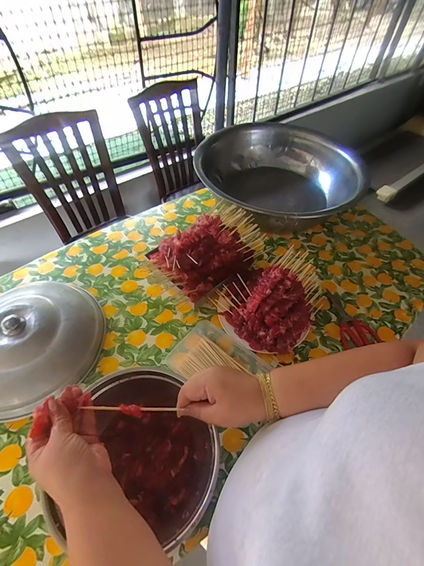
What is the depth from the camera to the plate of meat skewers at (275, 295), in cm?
77.4
